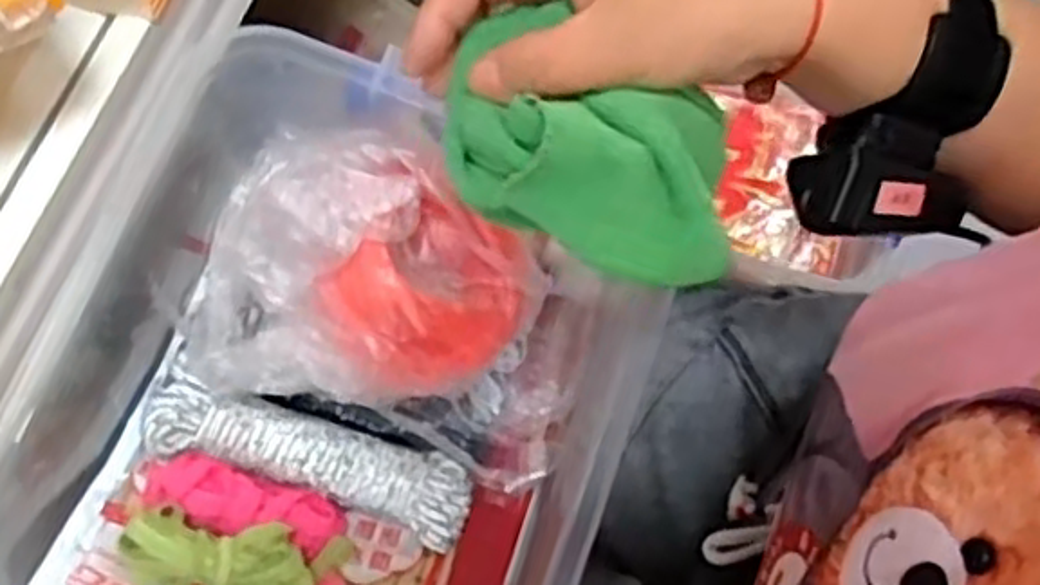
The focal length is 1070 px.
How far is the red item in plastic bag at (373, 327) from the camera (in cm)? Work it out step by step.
Endpoints: (216, 226), (562, 344)
Actual size ≈ 17.2 cm
Size in the image = √((562 − 216)² + (344 − 226)²) = 366 px
Depth = focal length × actual size / size in the image = 1070 × 17.2 / 366 = 50.3 cm
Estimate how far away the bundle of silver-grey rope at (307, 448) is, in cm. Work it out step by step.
Endpoints: (148, 402), (468, 512)
Actual size ≈ 16.7 cm
Size in the image = √((468 − 148)² + (512 − 402)²) = 338 px
Depth = focal length × actual size / size in the image = 1070 × 16.7 / 338 = 52.9 cm
